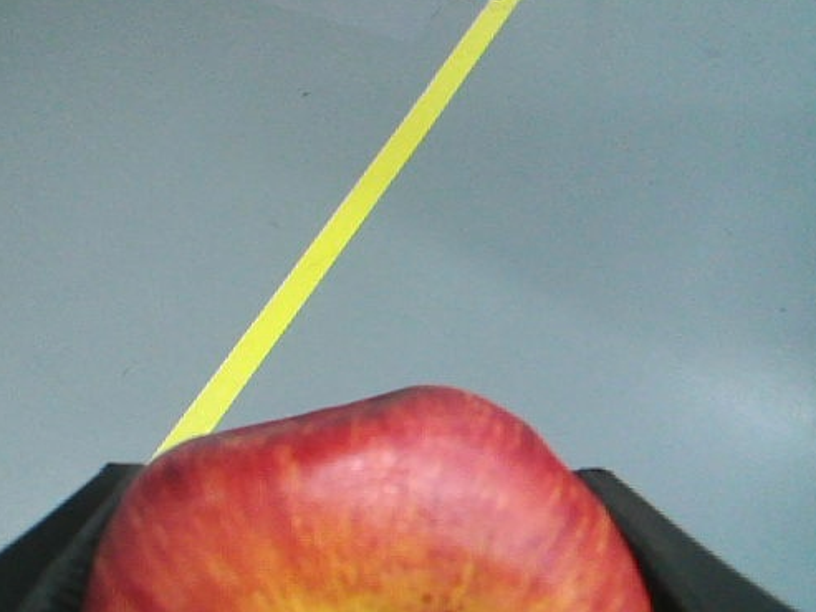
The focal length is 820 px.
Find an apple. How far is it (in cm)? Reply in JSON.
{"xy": [384, 569], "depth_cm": 8.6}
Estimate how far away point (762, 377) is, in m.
1.192
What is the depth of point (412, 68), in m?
1.639
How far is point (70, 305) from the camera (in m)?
1.430
